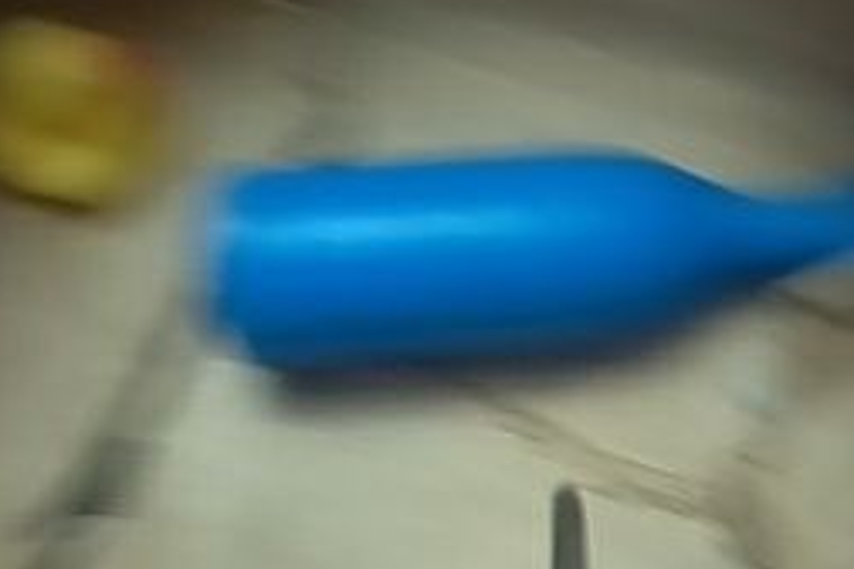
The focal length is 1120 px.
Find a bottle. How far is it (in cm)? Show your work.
Position in the image: (499, 252)
Opposite edges: (542, 152), (554, 355)
Size in the image = sqrt((554 - 542)^2 + (355 - 152)^2) = 203 px
Actual size: about 3.2 cm
Depth = focal length * actual size / size in the image = 1120 * 3.2 / 203 = 17.7 cm
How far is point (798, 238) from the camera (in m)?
0.179
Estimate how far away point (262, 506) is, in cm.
18.5
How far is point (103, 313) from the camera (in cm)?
19.6
